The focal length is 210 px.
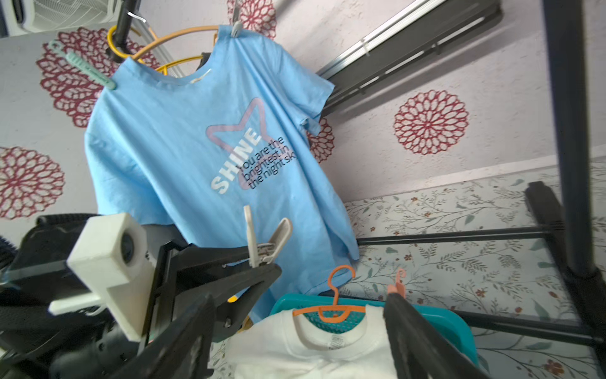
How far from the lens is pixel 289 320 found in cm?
40.4

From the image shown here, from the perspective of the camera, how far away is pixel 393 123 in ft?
1.971

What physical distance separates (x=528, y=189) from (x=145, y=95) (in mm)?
736

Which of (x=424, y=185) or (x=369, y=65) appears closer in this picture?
(x=369, y=65)

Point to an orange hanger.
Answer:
(353,309)

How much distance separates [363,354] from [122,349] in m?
0.280

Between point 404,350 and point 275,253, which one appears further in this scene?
point 275,253

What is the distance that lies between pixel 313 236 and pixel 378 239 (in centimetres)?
17.5

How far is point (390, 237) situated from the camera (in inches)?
20.29

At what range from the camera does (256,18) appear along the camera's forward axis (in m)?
0.591

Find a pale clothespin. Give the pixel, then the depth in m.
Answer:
(234, 29), 0.397 m

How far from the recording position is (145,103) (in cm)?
35.8

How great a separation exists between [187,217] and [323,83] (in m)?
0.397

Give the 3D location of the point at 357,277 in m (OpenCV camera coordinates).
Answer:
(0.142, 0.213, 0.527)

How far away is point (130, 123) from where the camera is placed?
35.2cm

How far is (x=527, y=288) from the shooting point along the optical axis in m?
0.335

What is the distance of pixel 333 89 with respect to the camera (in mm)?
504

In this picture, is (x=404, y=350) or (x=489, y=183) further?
(x=489, y=183)

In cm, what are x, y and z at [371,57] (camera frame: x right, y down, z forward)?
(16.5, -27.6, 49.1)
